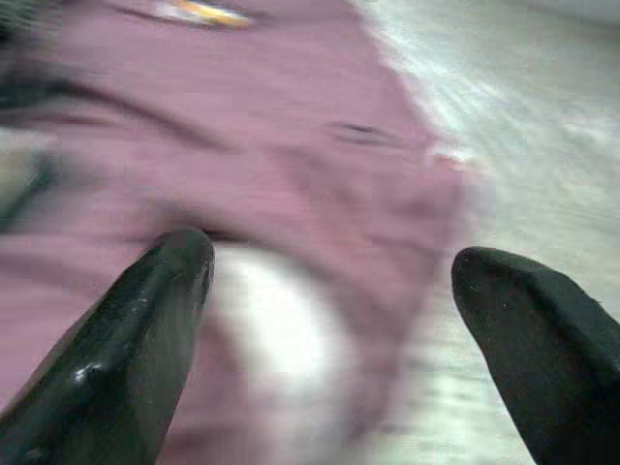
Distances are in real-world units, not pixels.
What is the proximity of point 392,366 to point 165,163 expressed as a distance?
0.19 m

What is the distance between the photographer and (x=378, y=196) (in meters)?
0.30

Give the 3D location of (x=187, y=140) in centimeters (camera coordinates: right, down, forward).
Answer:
(-9.2, -6.6, 28.6)

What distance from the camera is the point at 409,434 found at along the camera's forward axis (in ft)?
0.64

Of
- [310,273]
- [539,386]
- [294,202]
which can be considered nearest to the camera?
[539,386]

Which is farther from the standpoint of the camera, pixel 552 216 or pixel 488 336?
pixel 552 216

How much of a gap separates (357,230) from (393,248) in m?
0.03

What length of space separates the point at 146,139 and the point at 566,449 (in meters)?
0.29

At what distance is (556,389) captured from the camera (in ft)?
0.22

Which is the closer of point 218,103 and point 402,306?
point 402,306

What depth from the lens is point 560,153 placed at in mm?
490

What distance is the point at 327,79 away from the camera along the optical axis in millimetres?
431

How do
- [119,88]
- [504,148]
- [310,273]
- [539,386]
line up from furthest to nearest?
[504,148]
[119,88]
[310,273]
[539,386]

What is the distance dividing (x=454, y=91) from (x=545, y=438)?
0.55m

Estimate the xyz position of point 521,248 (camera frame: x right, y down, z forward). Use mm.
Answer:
(174, 14, 329)

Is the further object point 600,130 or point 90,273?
point 600,130

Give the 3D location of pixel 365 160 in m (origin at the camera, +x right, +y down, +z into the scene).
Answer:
(0.044, -0.060, 0.331)

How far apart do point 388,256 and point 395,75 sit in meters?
0.31

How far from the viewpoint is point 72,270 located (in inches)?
7.40

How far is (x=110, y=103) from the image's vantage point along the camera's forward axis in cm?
31.2

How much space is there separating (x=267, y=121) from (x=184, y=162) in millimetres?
100

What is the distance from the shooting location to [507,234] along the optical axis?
33.6cm

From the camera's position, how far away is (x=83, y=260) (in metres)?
0.19
